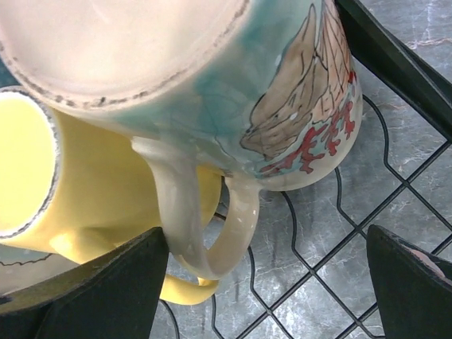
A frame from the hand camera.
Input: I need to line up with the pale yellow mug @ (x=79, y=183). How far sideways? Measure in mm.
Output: Just about 66 mm to the left.
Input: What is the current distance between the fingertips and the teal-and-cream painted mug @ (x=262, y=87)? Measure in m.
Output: Distance is 0.082 m.
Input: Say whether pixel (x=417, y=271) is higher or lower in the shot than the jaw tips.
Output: Pixel (x=417, y=271) is lower in the shot.
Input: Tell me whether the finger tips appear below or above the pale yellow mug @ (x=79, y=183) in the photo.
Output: The finger tips appear below the pale yellow mug @ (x=79, y=183) in the photo.
